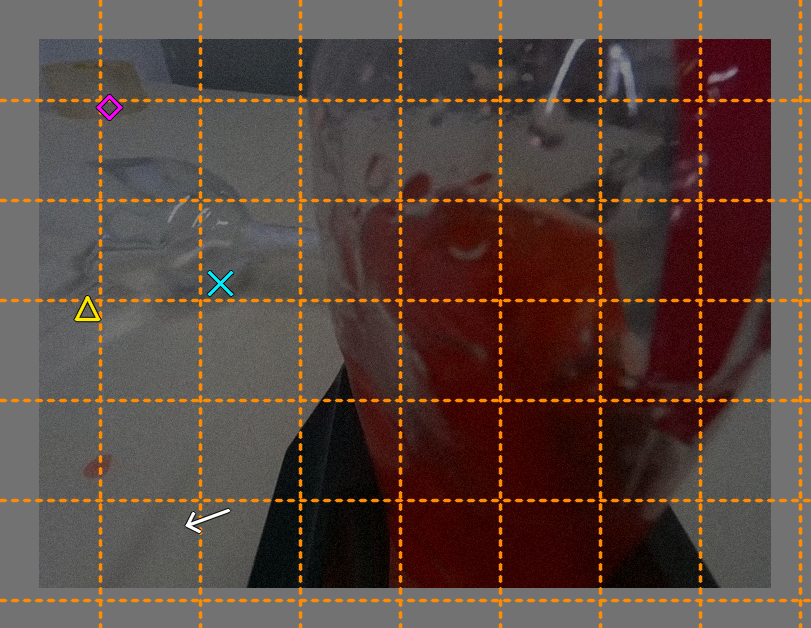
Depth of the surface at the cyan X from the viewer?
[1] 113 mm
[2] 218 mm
[2]
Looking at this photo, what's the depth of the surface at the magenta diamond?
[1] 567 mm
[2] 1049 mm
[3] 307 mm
[1]
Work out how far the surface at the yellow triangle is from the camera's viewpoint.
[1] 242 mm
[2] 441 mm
[1]
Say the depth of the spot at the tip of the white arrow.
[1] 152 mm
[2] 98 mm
[1]
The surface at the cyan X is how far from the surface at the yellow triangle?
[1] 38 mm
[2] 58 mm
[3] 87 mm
[3]
